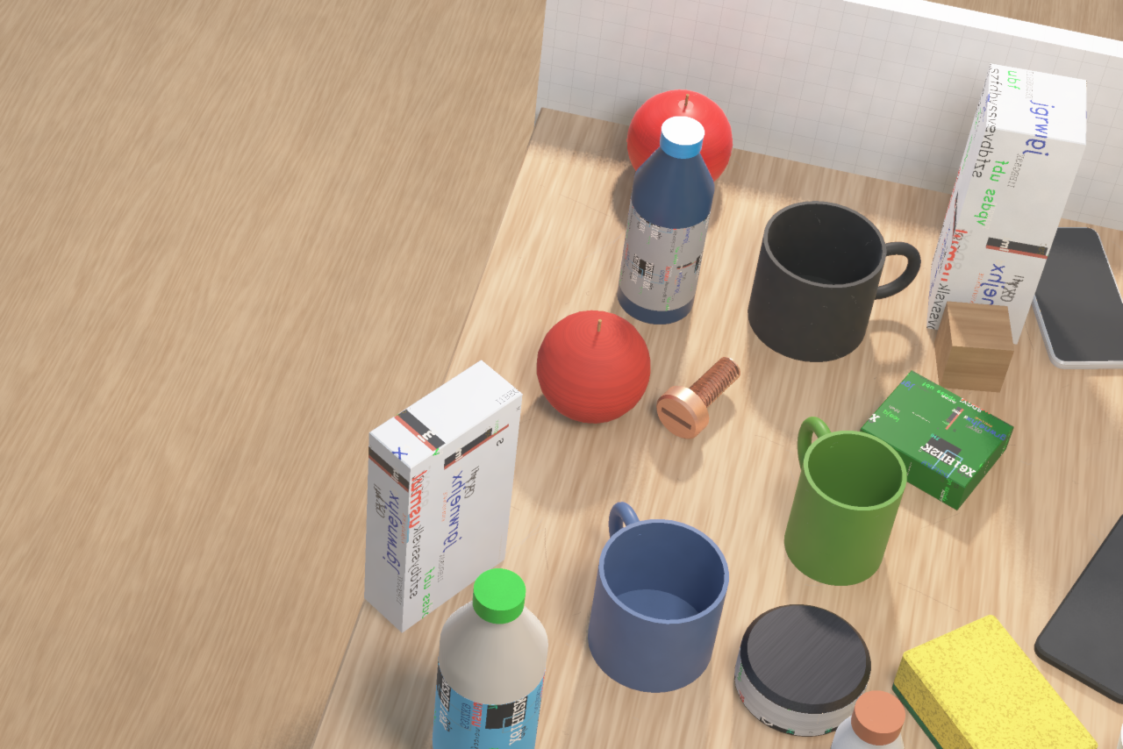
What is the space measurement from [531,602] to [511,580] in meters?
0.208

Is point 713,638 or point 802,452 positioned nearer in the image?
point 713,638

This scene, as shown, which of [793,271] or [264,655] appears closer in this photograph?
[793,271]

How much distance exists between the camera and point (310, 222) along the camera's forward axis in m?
2.678

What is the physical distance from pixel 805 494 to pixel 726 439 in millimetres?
131

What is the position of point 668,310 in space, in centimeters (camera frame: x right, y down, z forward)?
(7.9, -4.7, 163.5)

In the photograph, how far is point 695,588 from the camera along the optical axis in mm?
1451

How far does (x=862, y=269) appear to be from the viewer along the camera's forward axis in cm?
165.1

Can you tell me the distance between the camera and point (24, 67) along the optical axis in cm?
282.6

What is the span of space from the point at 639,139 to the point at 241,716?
0.812 meters

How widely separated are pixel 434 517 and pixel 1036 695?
399 mm

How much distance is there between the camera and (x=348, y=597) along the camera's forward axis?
7.556ft

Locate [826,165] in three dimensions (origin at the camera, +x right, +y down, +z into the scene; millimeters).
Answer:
(221, -174, 1824)

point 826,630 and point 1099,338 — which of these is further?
point 1099,338

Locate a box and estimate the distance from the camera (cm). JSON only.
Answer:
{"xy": [940, 438], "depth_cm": 155.6}

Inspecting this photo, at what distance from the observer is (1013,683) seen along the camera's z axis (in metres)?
1.400

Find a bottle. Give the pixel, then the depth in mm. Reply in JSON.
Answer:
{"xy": [667, 227], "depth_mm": 1571}

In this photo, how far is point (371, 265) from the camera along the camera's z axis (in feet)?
8.651

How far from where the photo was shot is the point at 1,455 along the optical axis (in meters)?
2.392
